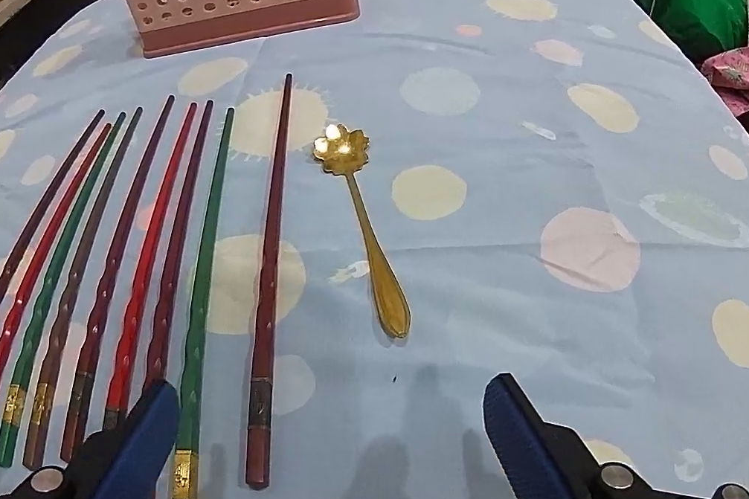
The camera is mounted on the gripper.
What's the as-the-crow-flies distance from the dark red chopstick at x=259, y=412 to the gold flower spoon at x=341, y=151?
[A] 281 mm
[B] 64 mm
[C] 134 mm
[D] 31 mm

C

